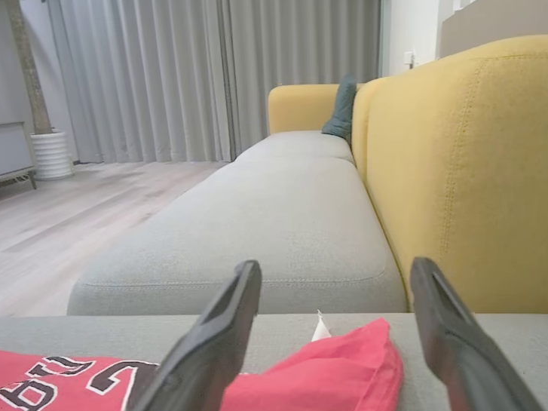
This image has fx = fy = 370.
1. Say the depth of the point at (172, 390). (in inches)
2.8 inches
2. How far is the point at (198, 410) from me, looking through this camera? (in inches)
2.8 inches
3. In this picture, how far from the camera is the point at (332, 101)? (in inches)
103.8 inches
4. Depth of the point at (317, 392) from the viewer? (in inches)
8.7 inches
